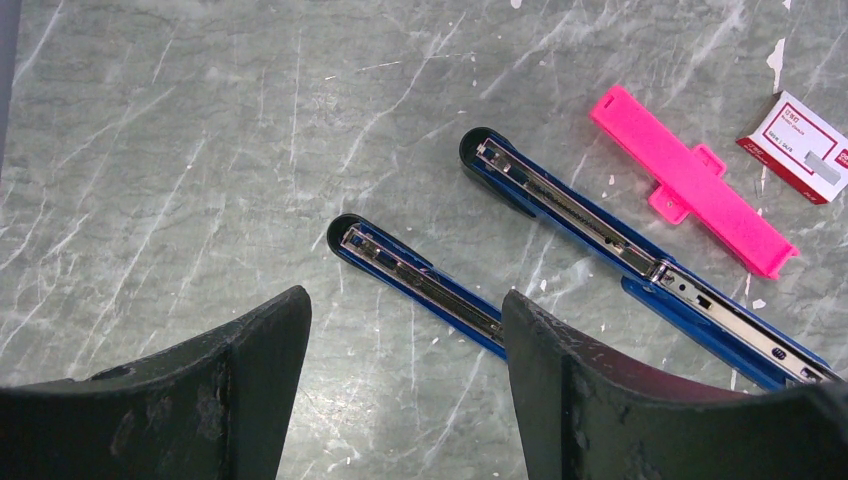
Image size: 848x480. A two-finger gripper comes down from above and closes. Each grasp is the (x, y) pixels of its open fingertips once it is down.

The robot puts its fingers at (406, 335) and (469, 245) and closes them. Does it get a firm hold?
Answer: Yes

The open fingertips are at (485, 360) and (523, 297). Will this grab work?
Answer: No

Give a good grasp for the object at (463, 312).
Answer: [[397, 306], [436, 243]]

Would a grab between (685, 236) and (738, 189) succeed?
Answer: Yes

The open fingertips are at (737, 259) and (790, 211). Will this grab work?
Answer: No

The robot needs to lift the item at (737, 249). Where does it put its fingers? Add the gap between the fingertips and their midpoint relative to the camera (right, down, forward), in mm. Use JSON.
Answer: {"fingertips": [[646, 228], [720, 145]], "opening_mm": 73, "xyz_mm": [170, -36, 279]}

